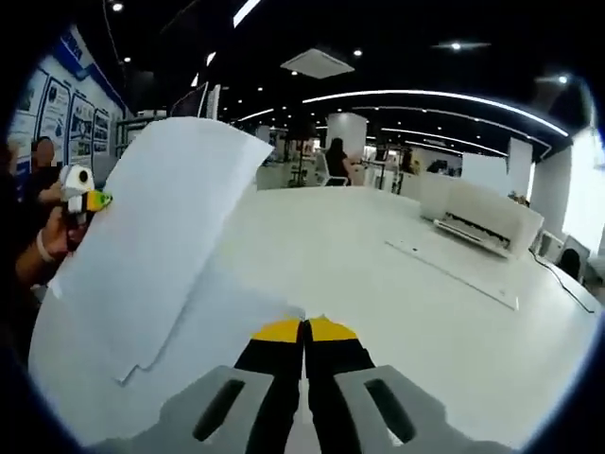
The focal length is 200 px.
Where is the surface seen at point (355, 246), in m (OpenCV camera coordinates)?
(0.088, 0.028, 0.326)

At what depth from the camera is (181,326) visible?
0.444 ft

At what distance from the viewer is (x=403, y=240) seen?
1.208 ft

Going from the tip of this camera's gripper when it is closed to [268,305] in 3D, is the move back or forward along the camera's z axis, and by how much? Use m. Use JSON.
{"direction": "forward", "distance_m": 0.055}

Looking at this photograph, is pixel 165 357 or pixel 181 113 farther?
pixel 181 113

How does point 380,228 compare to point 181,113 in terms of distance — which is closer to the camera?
point 380,228

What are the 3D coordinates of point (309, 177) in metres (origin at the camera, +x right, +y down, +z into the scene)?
(0.141, -1.181, 4.381)

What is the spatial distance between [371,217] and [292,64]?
133.44 inches

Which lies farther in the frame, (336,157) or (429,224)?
(336,157)

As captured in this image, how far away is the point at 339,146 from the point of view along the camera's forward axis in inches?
115.34

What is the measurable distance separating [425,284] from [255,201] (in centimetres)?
44.8

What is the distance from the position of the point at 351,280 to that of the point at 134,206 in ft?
0.983

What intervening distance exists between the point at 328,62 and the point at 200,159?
333.2cm

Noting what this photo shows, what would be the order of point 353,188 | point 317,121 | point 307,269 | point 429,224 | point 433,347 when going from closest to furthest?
point 433,347, point 307,269, point 429,224, point 353,188, point 317,121

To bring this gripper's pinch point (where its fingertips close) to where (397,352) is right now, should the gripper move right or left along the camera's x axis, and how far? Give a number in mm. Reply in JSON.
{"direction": "right", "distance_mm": 70}

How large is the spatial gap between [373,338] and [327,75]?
3.923m

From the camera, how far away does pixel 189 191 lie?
20.4 centimetres

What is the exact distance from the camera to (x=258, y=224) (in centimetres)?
37.9

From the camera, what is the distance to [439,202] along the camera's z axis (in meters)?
0.499

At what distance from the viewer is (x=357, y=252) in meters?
0.307

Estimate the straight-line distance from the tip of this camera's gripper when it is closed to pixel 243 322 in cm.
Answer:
7.6

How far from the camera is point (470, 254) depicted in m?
0.327

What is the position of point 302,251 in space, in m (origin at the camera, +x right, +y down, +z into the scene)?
(-0.001, 0.032, 0.295)

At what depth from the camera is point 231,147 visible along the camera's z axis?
0.716ft

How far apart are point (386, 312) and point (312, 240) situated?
181 millimetres

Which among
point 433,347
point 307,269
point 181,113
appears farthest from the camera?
point 181,113

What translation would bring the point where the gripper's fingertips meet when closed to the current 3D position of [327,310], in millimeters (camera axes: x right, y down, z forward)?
(13, 25, 56)
